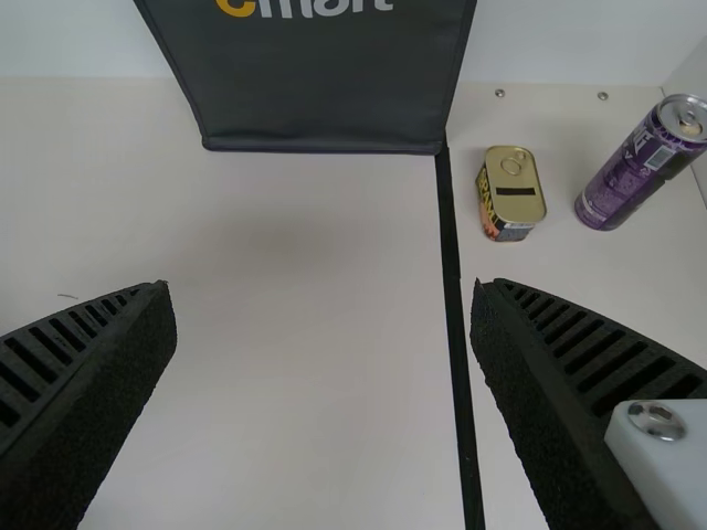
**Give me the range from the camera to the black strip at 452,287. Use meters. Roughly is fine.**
The distance from the camera to the black strip at 452,287 is 0.47 m.

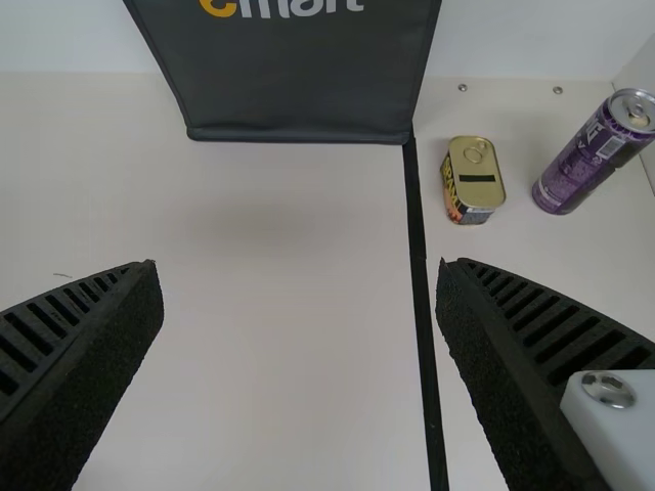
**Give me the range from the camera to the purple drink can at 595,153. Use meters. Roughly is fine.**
The distance from the camera to the purple drink can at 595,153 is 0.40 m.

